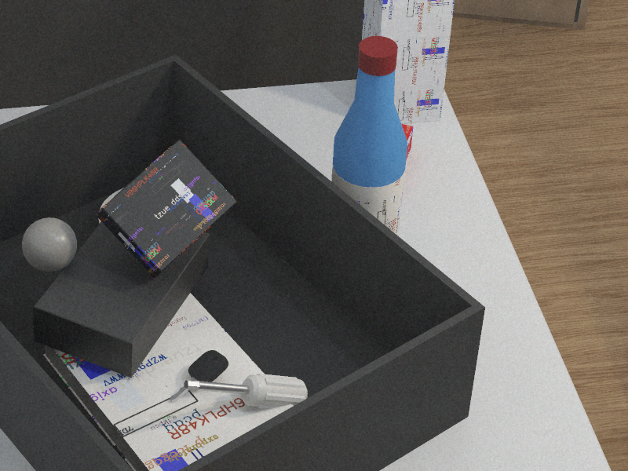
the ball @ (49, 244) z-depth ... 118 cm
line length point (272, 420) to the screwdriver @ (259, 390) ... 12 cm
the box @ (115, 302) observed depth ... 119 cm
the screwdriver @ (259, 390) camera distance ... 115 cm
